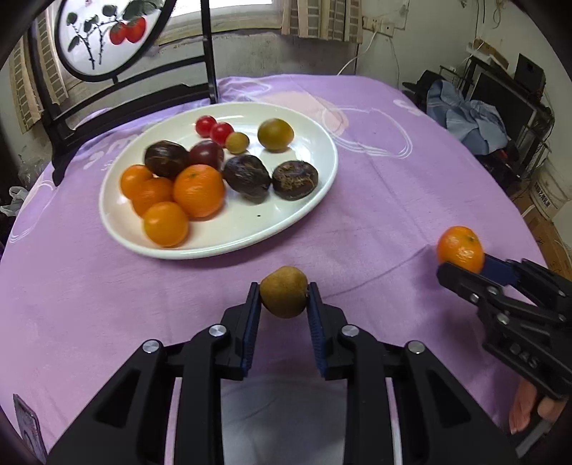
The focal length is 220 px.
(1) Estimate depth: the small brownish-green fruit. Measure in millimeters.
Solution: About 108 mm
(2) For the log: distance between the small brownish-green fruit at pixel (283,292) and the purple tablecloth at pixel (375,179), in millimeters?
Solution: About 181 mm
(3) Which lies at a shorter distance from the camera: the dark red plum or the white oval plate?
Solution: The dark red plum
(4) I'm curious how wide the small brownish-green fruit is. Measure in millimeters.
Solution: About 25 mm
